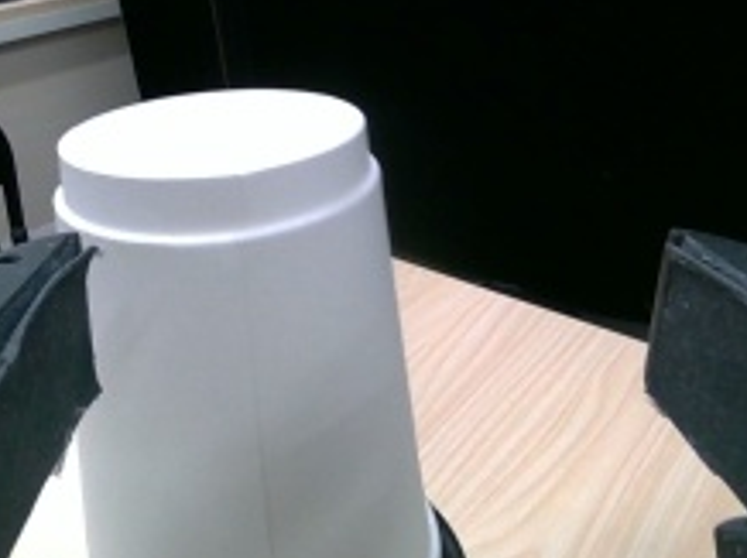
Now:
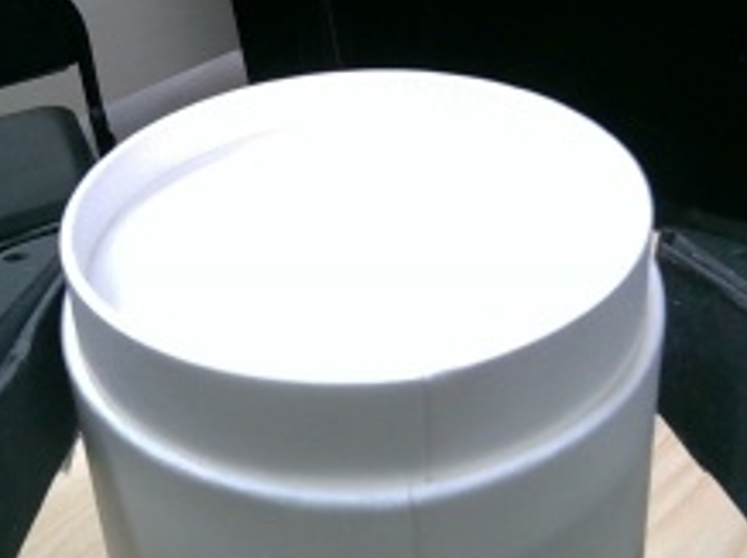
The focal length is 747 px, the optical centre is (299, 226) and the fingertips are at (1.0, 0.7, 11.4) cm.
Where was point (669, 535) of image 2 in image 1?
[528, 530]
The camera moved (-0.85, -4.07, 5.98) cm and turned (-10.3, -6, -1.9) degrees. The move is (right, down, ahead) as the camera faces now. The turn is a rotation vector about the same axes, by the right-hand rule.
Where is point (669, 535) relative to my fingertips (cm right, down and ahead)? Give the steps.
Same point in image 1: (528, 530)
Lens distortion: small
Without the rotation = (528, 530) rotated by (10.3, 6, 1.9) degrees = (593, 399)
Parallax in y = 399 - 535 = -136 px
Pixels from centre = 399 - 226 = 173 px
Depth = (focal length · move down - pixels from centre · move ahead) / parallax = (747 · (-4.07) - 173 · 5.98) / (-136) = (-3040.29 - 1034.54) / (-136) = -4074.83 / (-136) = 30.0 cm
Right of the camera ≈ 15.1 cm
Down from the camera ≈ 12.5 cm
From the fingertips = (right, down, depth) - fingertips = (15.1, 12.5, 30.0) - (1.0, 0.7, 11.4) = (14.1, 11.8, 18.6) cm
Between the fingers? no
